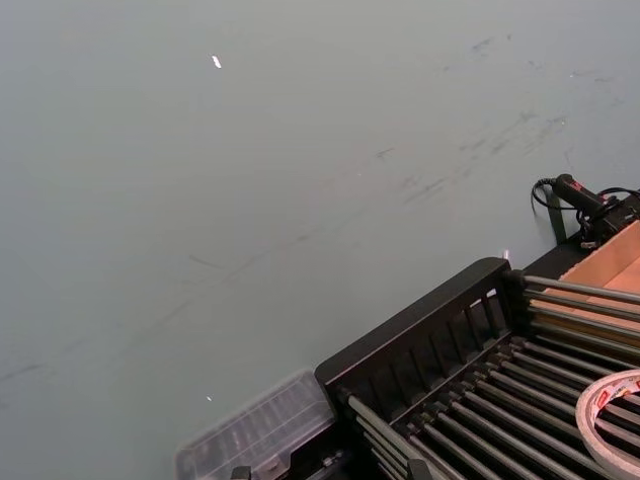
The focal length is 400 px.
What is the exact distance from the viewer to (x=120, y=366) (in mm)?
382

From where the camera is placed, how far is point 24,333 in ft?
1.158

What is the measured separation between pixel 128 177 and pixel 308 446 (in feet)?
0.947

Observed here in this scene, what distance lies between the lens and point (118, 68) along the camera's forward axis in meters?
0.339

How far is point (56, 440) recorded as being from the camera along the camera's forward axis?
0.377 m

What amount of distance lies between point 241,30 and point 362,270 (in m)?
0.272

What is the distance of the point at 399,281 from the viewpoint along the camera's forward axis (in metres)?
0.478

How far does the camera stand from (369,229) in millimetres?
452

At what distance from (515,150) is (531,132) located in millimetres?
36

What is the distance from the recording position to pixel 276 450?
0.354 m

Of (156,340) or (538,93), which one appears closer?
(156,340)

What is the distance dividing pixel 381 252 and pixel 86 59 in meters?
0.338

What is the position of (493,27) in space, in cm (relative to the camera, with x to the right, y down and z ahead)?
(20.7, -25.3, 47.3)

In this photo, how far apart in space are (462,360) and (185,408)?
0.934 ft

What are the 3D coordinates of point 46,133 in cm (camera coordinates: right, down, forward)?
(-22.8, -8.9, 33.2)

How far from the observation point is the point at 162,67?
1.147 ft

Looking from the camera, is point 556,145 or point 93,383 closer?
point 93,383

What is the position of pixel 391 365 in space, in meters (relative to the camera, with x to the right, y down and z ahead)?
(0.068, 0.119, 0.382)

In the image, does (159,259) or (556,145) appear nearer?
(159,259)

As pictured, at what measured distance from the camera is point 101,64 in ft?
1.099

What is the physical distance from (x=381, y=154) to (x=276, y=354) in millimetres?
247
